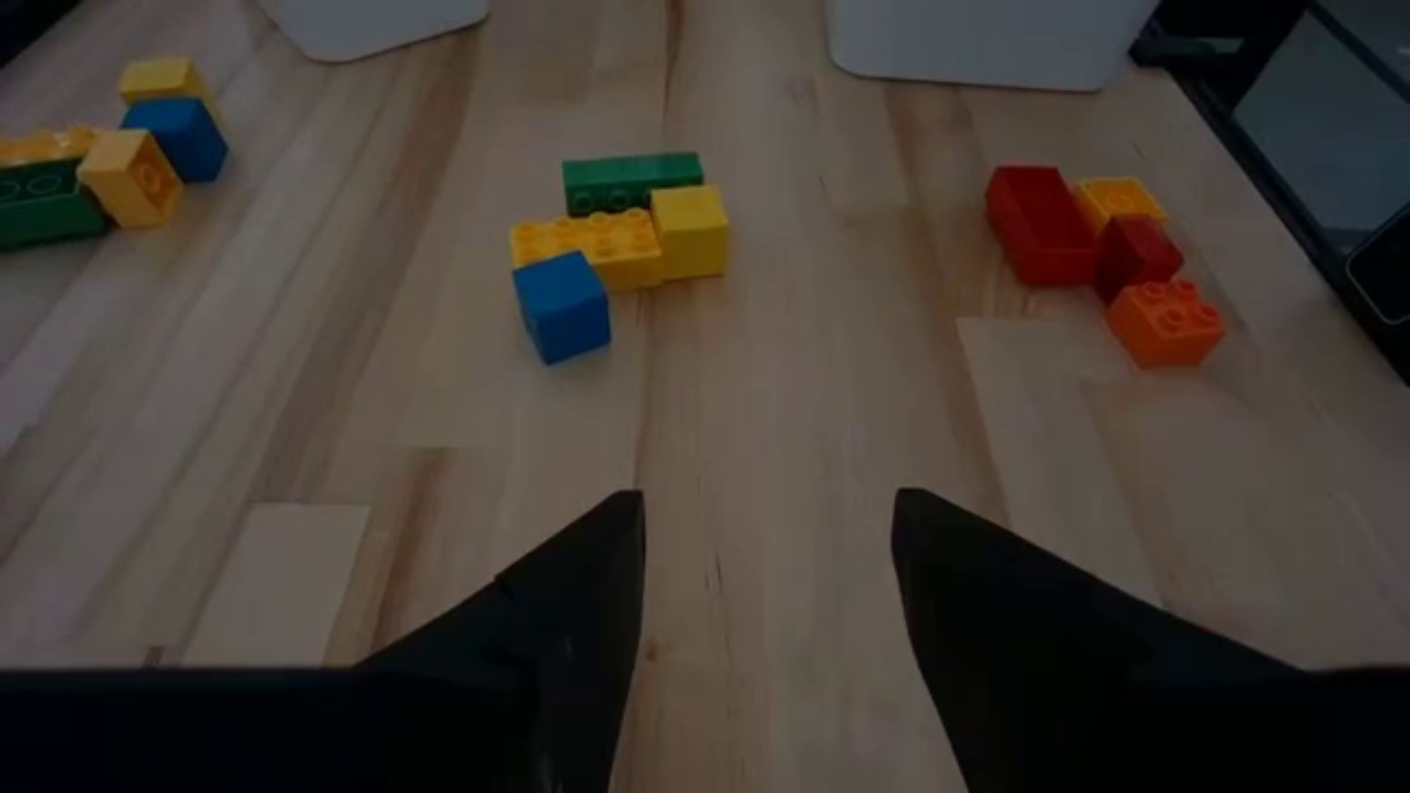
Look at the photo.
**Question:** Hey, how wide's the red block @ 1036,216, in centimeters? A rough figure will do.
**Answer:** Side to side, the width of the red block @ 1036,216 is about 4 cm.

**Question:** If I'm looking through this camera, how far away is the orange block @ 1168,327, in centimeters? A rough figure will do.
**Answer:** The depth of the orange block @ 1168,327 is 30 cm.

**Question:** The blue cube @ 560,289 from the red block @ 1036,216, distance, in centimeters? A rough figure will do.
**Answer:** The red block @ 1036,216 lies at a distance from the blue cube @ 560,289 of about 22 cm.

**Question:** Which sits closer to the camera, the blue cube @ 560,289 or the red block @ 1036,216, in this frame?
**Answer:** Weighing the blue cube @ 560,289 against the red block @ 1036,216 for camera distance, the nearer is the blue cube.

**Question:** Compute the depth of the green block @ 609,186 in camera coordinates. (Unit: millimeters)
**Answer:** In this image, the depth of the green block @ 609,186 is roughly 322 mm.

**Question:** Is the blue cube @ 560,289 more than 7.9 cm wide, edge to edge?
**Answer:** no

